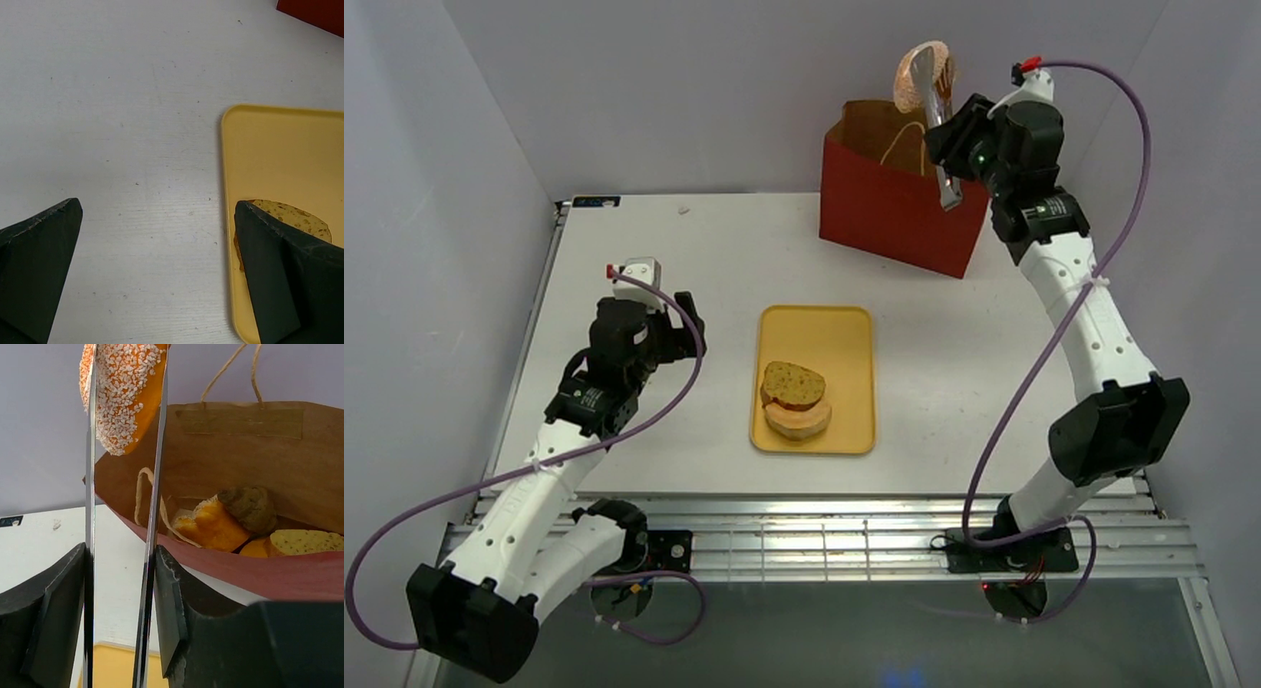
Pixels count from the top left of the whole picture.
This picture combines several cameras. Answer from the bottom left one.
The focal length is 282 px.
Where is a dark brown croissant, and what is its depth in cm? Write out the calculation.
Pixel: (249, 507)
Opposite edges: (234, 488), (273, 527)
Apparent span = √((273 - 234)² + (527 - 488)²) = 55 px
Physical span ≈ 8.2 cm
Distance from the camera = focal length × physical span / apparent span = 282 × 8.2 / 55 = 42.0 cm
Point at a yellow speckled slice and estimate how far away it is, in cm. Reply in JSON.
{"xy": [307, 542], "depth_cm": 39.4}
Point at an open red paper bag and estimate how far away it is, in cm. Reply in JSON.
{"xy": [275, 573], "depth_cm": 26.4}
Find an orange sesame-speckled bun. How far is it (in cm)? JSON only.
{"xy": [122, 393], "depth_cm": 14.3}
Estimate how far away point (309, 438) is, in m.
0.308
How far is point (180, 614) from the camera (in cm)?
6.8
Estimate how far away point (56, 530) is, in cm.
76.2
